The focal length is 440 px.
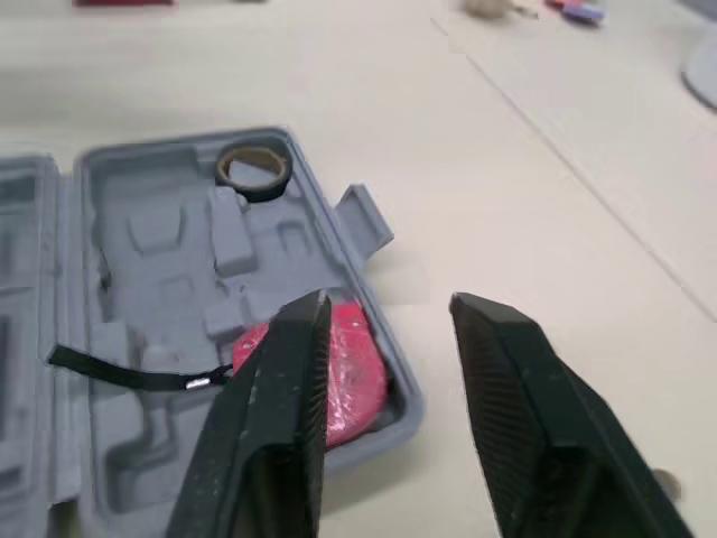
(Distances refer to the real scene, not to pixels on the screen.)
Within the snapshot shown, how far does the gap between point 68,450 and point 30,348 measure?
4.5 centimetres

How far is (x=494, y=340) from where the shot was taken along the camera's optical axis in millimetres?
75

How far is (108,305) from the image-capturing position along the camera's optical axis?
19.2 centimetres

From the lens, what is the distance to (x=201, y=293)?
0.659 feet

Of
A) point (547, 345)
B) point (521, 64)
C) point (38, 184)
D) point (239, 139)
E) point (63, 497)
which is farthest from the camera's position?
point (521, 64)

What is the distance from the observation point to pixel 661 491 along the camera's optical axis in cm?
5.6

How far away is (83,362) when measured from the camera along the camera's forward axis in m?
0.16

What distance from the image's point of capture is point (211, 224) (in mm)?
224

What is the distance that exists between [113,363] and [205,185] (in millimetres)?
113

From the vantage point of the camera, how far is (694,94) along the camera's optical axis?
430 millimetres

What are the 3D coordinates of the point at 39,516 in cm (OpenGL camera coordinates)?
(-9.8, -7.5, -13.4)

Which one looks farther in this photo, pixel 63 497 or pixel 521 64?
pixel 521 64

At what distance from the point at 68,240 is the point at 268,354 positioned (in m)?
0.18

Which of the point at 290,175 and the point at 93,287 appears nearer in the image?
the point at 93,287

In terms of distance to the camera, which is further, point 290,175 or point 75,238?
point 290,175

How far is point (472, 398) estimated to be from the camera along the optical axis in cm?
8.9

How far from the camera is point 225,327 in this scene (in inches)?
7.34

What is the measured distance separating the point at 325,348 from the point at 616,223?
26.9 cm

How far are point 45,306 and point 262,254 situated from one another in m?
0.09

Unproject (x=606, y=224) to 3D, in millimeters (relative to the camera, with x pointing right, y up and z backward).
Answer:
(164, 32, -285)

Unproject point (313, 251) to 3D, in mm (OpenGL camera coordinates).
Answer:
(-22, 11, -220)

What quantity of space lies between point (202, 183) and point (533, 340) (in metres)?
0.22

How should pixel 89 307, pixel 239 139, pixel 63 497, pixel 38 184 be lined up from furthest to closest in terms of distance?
pixel 239 139
pixel 38 184
pixel 89 307
pixel 63 497
